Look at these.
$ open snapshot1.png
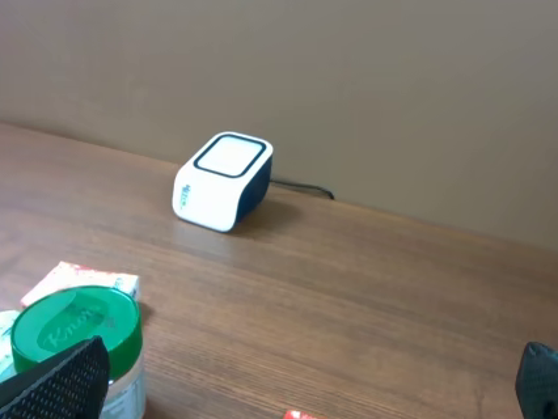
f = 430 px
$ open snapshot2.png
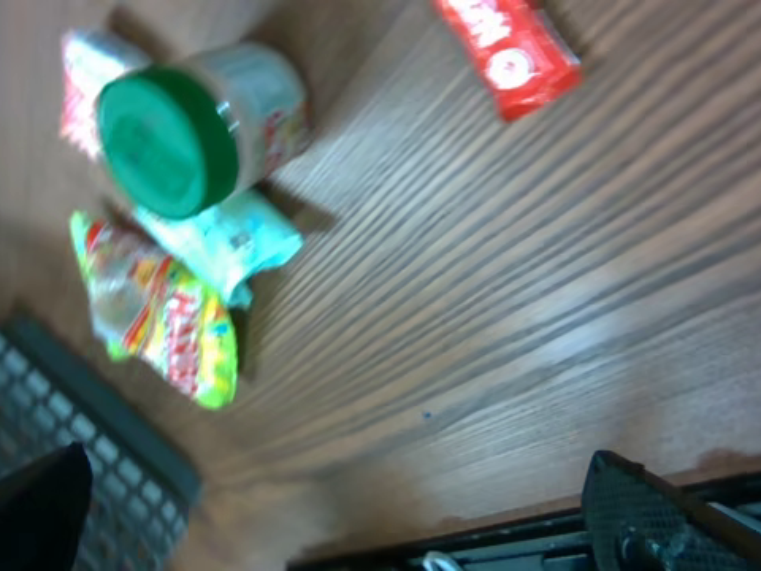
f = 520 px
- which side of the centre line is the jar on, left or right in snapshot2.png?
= left
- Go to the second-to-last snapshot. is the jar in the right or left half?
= left
